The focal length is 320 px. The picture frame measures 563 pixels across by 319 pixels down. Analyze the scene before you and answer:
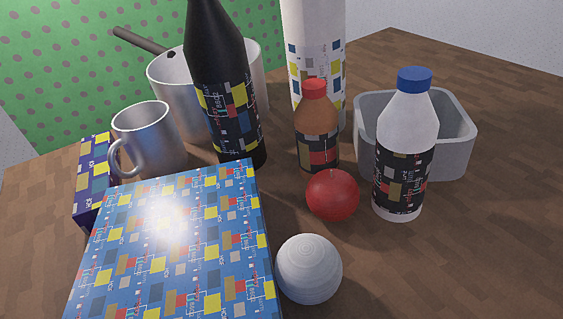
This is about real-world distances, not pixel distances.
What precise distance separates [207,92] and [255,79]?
0.152 metres

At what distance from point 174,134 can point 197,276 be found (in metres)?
0.257

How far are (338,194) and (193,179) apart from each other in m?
0.177

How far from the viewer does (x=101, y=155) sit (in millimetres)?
508

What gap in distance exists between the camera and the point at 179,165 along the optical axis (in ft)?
1.676

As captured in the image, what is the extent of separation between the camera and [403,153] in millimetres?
320

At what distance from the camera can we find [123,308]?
0.279m

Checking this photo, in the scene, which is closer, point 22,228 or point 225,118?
point 225,118

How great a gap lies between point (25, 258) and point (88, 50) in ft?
1.724

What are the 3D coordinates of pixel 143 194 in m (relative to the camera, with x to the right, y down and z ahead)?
(-0.166, 0.042, 0.389)

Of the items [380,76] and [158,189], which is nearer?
[158,189]

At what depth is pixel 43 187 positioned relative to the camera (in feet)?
1.723

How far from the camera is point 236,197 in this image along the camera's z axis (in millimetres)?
364

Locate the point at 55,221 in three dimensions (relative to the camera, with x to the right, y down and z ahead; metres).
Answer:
(-0.322, 0.088, 0.461)

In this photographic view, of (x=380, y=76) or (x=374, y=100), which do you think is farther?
(x=380, y=76)

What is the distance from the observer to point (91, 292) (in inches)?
11.62

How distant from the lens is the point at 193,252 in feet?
1.033

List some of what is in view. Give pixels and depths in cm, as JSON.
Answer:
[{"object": "box", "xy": [93, 179], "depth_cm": 46.5}, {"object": "bottle", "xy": [316, 129], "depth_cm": 39.7}, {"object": "ball", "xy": [308, 269], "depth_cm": 28.6}]
